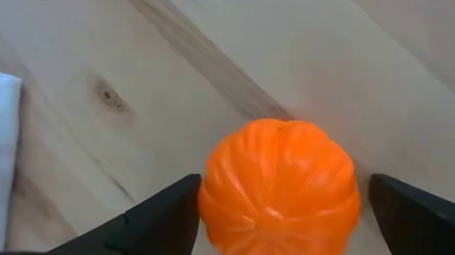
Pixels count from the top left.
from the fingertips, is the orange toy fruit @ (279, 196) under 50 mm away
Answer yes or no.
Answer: Yes
